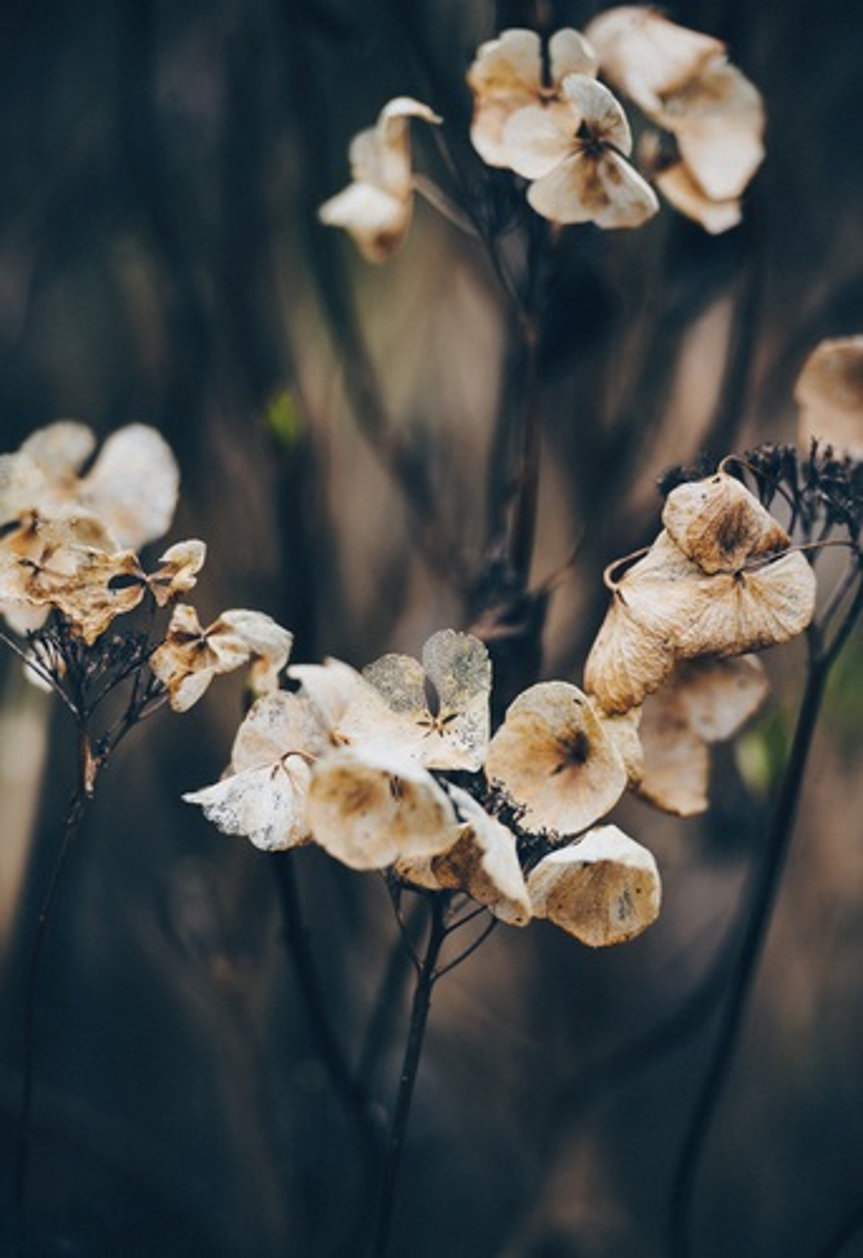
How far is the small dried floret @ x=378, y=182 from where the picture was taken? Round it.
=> It's about 0.14 m away.
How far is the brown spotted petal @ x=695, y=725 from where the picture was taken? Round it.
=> It's about 0.14 m away.
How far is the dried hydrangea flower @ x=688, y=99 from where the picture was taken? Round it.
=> It's about 0.14 m away.
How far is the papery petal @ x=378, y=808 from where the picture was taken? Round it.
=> It's about 0.10 m away.
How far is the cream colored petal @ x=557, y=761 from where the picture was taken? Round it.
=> It's about 0.11 m away.
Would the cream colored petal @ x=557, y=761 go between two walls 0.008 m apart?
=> No.
